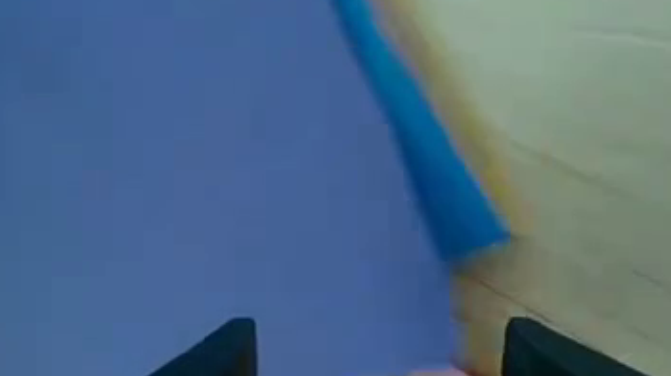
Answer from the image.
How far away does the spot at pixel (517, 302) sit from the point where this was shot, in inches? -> ~4.7 in.
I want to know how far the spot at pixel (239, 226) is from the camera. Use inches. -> ~6.4 in.
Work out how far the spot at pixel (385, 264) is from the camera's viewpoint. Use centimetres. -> ~13.5 cm.
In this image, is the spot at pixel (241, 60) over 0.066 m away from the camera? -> Yes.
